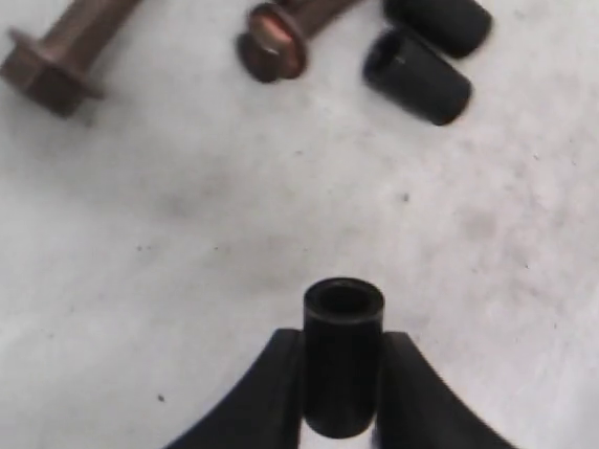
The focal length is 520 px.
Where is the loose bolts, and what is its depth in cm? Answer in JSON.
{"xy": [273, 42], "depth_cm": 12.4}
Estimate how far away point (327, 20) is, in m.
0.14
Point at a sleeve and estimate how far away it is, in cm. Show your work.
Pixel: (344, 361)
Opposite edges: (339, 438), (344, 278)
Span in pixels = sqrt((344 - 339)^2 + (438 - 278)^2) = 160 px
True span: about 3.6 cm
Depth = focal length * true span / span in pixels = 520 * 3.6 / 160 = 11.7 cm
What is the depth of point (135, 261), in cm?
13.0
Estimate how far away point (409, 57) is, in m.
0.15
